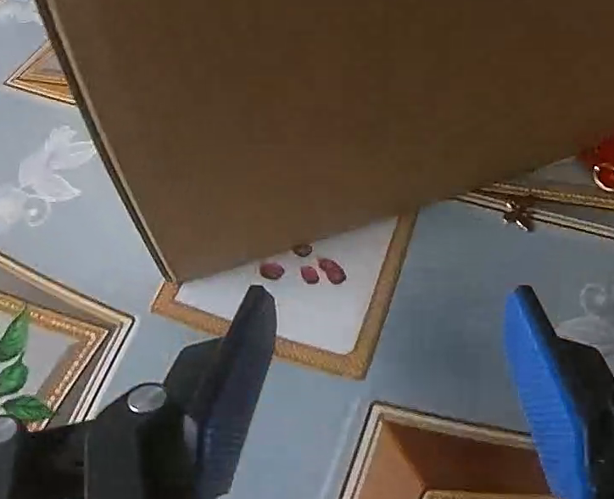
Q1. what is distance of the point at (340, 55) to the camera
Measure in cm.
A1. 10.3 cm

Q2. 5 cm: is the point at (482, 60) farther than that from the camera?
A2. Yep

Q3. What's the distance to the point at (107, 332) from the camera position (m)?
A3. 0.152 m

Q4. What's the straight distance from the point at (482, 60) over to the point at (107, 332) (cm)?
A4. 13.2 cm

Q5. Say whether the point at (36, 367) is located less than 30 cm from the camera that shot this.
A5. Yep

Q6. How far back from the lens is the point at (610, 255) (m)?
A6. 0.154 m

